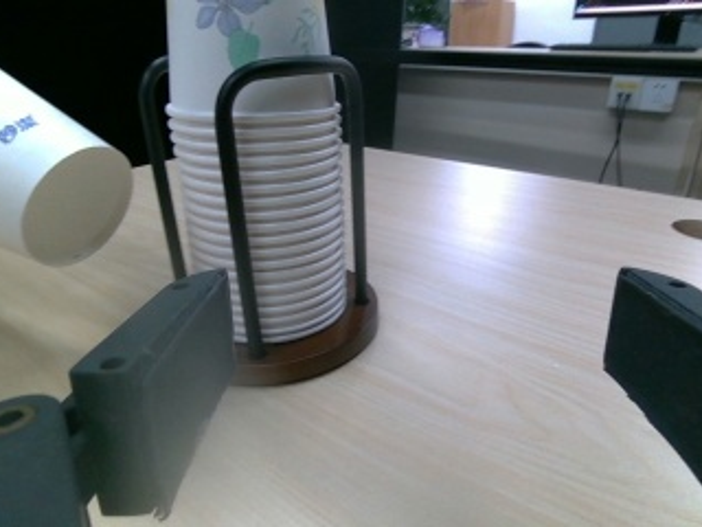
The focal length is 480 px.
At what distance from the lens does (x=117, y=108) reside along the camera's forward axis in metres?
1.14

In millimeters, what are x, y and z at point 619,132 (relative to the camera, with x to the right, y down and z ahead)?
(803, -391, 1374)

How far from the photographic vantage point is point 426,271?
0.30 metres

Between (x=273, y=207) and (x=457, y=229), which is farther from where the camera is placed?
(x=457, y=229)

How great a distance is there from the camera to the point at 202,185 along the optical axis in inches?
7.49

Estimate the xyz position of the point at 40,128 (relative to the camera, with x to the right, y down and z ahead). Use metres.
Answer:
(-0.112, -0.049, 0.178)

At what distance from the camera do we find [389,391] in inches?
7.92

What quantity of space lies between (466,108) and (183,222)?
4.705ft

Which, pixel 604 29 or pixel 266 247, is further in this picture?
pixel 604 29

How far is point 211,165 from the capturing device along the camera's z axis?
7.28 inches

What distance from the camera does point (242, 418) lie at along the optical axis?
0.19 metres

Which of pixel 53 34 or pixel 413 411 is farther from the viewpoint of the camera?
pixel 53 34

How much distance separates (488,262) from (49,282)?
27.8cm

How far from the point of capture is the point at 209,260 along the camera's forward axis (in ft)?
0.67

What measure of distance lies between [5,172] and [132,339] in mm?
139

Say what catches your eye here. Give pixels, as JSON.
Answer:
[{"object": "black wire holder", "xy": [288, 207]}]

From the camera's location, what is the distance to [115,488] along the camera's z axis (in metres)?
0.07

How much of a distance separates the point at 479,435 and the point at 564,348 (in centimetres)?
7.6
